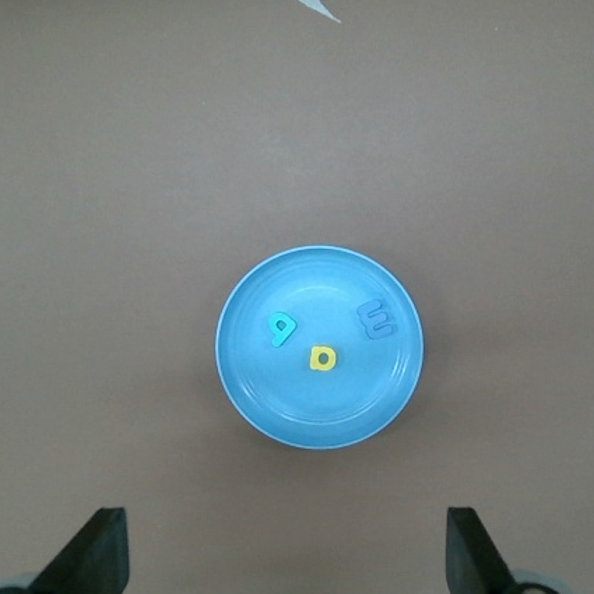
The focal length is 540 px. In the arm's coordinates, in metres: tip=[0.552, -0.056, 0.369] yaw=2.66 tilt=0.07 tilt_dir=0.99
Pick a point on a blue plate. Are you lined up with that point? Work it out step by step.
Blue plate: at (320, 340)
Spot straight below the gripper: (315, 318)
Error right in the image ≈ 0.004 m
Error up in the image ≈ -0.021 m
Image right, in the arm's axes = (cos(yaw), sin(yaw)) = (cos(2.66), sin(2.66)) = (-0.886, 0.463)
Image up, in the arm's axes = (-sin(yaw), cos(yaw)) = (-0.463, -0.886)
Move = error right × image right + error up × image up = 0.004 × (-0.886, 0.463) + (-0.021) × (-0.463, -0.886) = (0.006, 0.020) m
New position = tip + move = (0.552, -0.056) + (0.006, 0.020) = (0.558, -0.036) m
Length of the move = √(0.006² + 0.020²) = 0.021 m
Lined up (within 0.02 m)? 0.021 ≥ 0.02, so no
